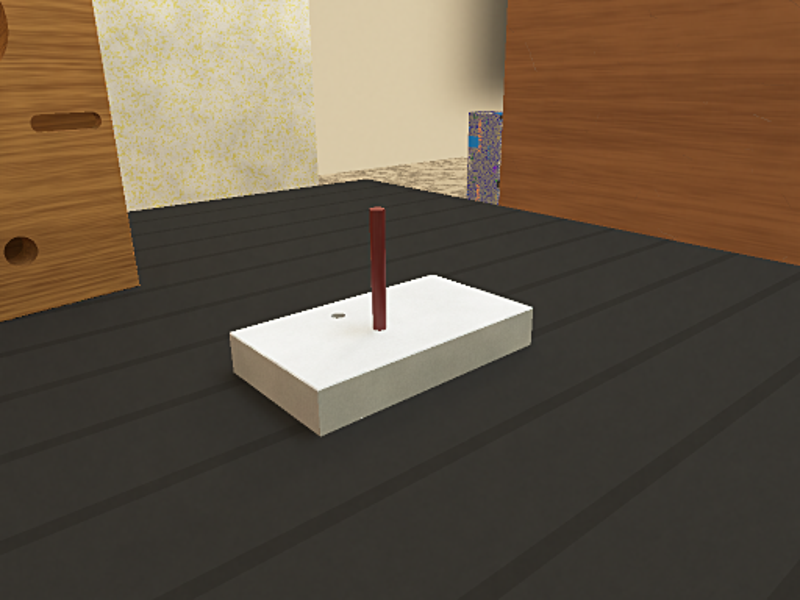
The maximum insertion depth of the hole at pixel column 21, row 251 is 21 mm.
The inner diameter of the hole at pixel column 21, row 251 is 15 mm.
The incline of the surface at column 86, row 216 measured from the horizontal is 90°.
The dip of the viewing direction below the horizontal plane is 20°.
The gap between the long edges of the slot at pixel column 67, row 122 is 9 mm.
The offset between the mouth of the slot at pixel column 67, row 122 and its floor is 7 mm.
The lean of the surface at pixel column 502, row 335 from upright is 0°.
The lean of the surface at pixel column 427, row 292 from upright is 90°.
